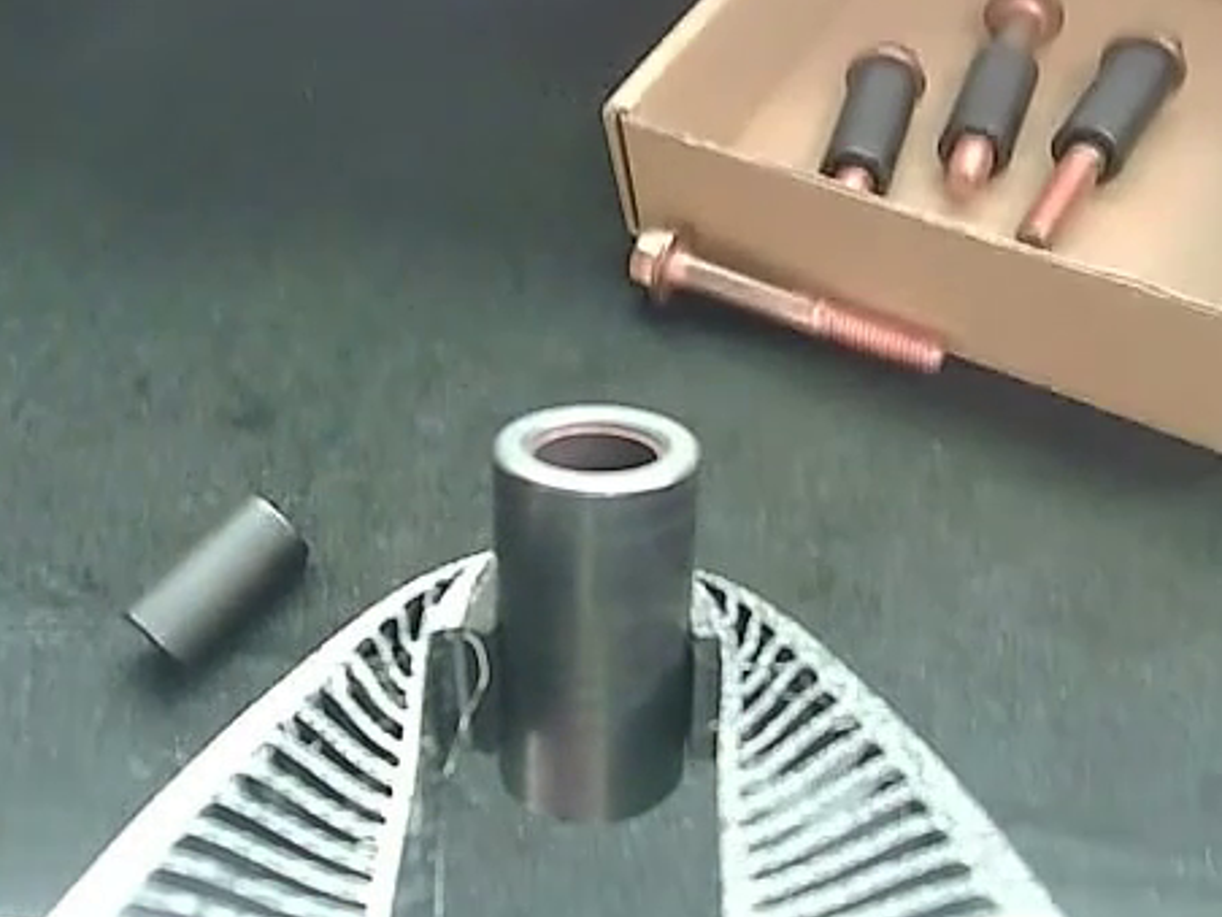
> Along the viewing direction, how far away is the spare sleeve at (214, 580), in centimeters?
Its depth is about 27.0 centimeters.
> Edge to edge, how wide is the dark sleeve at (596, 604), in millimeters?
The dark sleeve at (596, 604): about 18 millimeters.
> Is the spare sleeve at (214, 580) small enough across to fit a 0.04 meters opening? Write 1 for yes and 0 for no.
1
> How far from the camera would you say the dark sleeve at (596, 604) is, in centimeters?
Looks like 11.1 centimeters.
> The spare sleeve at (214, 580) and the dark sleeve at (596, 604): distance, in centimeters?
Looks like 18.1 centimeters.
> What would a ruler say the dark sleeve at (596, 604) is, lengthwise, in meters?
Maybe 0.041 meters.
